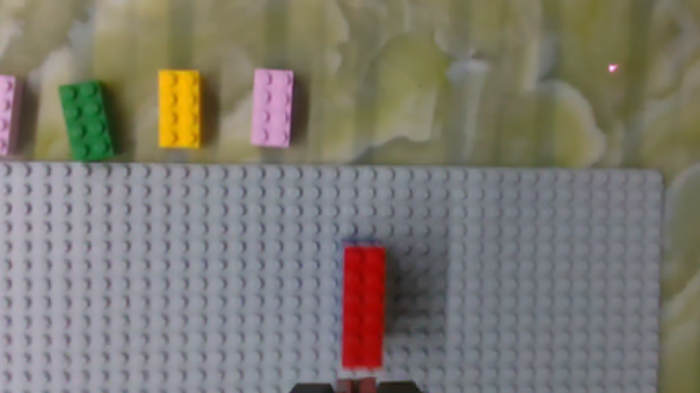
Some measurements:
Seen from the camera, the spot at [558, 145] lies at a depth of 13 in.
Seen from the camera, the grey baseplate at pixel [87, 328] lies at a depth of 12 in.
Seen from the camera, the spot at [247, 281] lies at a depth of 12 in.
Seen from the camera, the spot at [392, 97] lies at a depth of 12 in.
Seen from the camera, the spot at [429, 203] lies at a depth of 13 in.
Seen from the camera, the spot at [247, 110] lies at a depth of 12 in.
